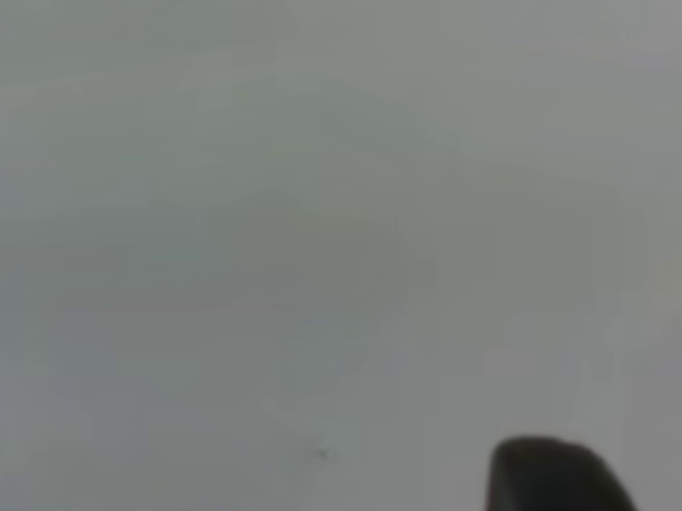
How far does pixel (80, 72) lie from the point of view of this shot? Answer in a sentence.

Looking through the camera, pixel (80, 72) is about 51.9cm away.

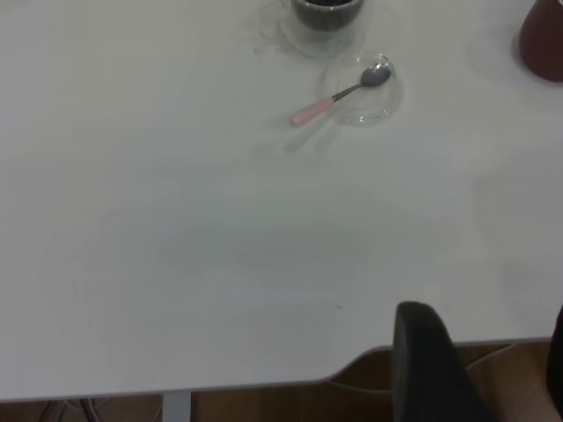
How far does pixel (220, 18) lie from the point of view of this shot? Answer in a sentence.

Looking through the camera, pixel (220, 18) is about 61.4cm away.

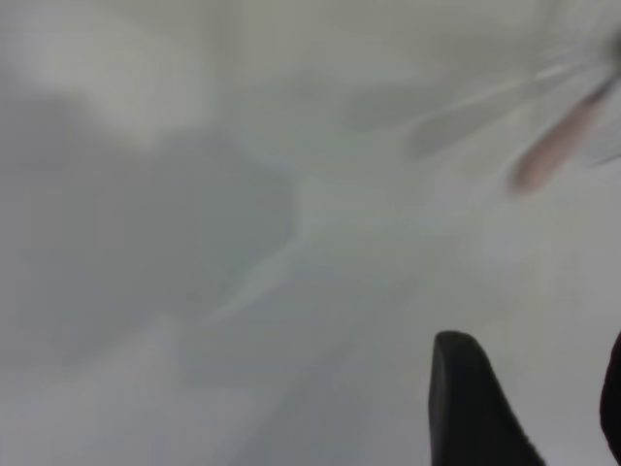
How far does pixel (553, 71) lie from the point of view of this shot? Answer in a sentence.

Looking through the camera, pixel (553, 71) is about 26.4cm away.

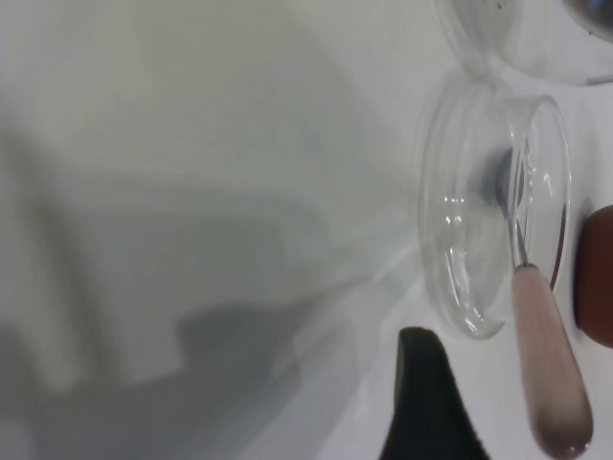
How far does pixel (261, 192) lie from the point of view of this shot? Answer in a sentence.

Looking through the camera, pixel (261, 192) is about 12.1cm away.

